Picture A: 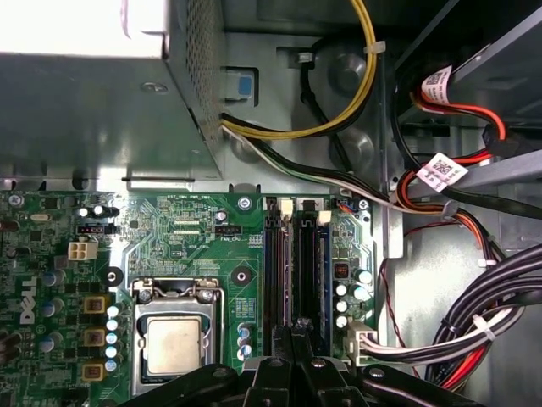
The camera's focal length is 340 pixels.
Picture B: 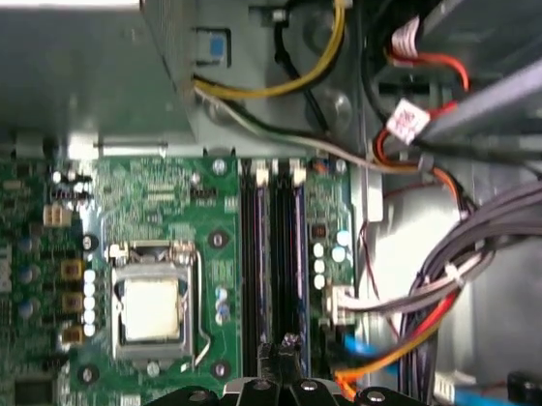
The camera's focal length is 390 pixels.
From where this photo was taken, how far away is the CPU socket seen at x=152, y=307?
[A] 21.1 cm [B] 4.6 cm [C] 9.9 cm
[A]
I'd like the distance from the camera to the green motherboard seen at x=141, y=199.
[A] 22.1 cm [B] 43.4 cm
[A]
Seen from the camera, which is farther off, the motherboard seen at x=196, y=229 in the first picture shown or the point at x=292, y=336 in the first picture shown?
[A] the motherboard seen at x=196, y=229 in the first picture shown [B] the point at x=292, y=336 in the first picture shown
[A]
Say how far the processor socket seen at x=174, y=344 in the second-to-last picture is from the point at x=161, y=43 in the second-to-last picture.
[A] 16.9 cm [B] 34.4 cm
[A]
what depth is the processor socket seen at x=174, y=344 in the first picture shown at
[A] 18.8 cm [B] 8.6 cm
[A]
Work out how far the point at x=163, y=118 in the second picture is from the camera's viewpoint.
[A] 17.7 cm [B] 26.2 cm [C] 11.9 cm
[A]
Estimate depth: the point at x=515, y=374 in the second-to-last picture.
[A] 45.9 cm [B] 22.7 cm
[B]
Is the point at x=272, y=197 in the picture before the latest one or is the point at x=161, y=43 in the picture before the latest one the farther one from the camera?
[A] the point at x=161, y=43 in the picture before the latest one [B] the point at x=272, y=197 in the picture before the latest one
[B]
